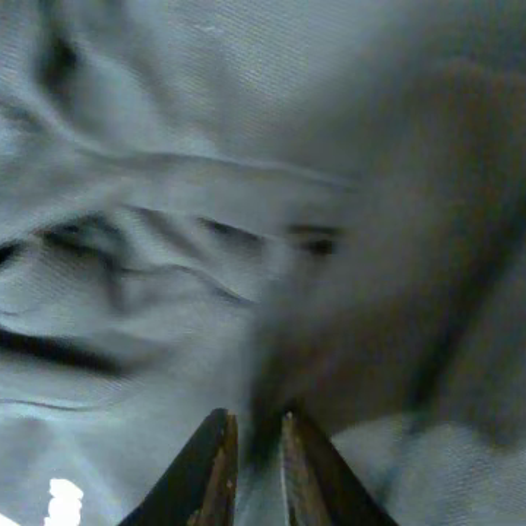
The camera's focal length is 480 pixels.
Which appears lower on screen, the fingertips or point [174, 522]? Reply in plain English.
Point [174, 522] is lower in the picture.
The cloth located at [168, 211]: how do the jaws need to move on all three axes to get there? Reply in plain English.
Head 21 mm left, 34 mm up and 37 mm forward.
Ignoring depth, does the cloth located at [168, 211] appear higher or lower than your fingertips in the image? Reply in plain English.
In the image, the cloth located at [168, 211] appears higher than the fingertips.
